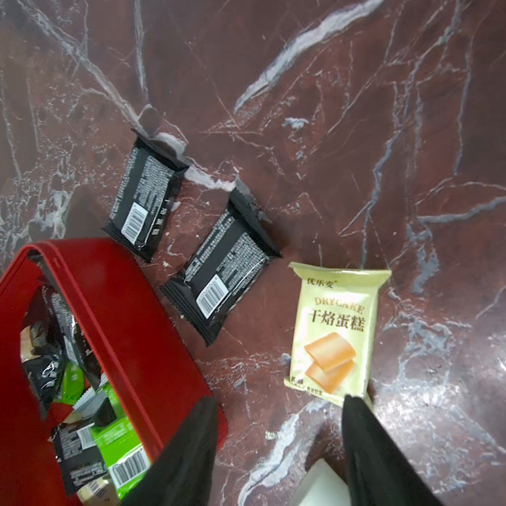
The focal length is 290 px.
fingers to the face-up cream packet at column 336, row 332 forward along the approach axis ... 6 centimeters
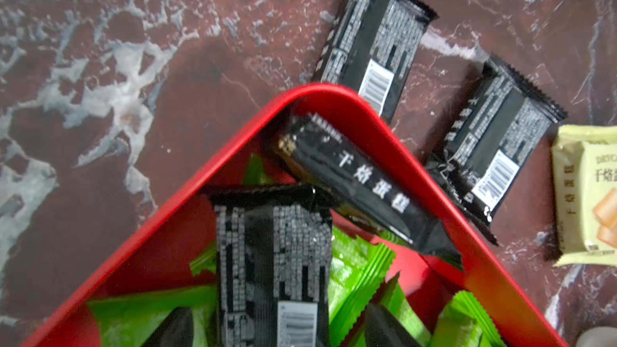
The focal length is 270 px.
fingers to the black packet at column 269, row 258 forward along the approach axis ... 1 centimeter
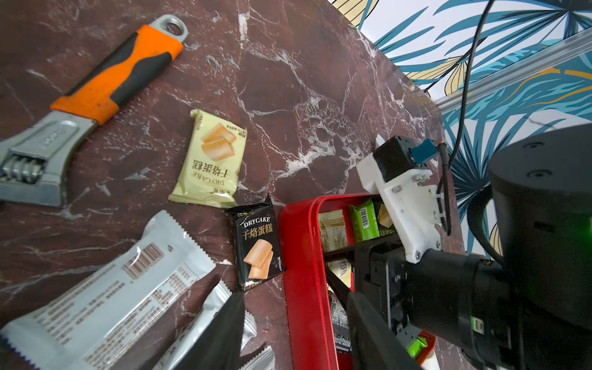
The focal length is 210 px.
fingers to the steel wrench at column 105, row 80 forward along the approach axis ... 10 centimeters
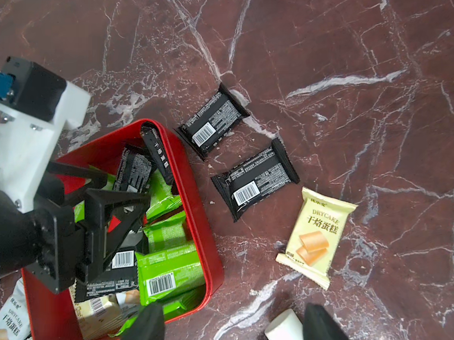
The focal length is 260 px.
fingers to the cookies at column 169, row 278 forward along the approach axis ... 13 centimeters
